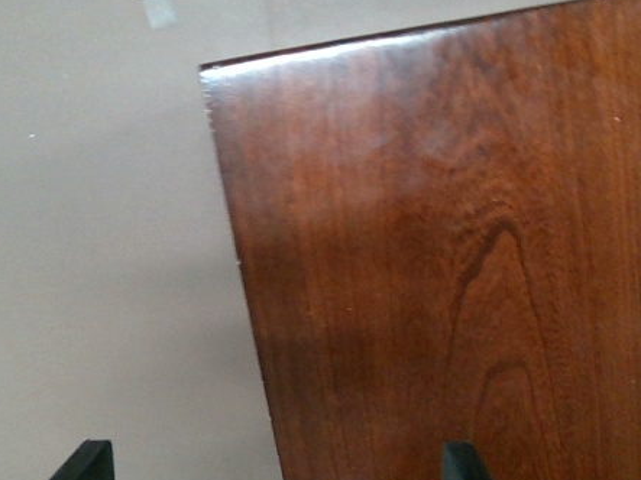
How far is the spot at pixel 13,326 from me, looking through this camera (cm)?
55

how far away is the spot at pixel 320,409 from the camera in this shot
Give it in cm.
36

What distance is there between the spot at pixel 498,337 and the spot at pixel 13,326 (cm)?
47

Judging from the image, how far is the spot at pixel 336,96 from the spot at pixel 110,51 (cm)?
29

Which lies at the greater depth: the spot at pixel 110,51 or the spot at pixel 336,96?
spot at pixel 110,51

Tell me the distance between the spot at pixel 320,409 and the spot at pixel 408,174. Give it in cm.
16

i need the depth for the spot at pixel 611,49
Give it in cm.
31

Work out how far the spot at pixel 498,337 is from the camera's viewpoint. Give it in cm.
35

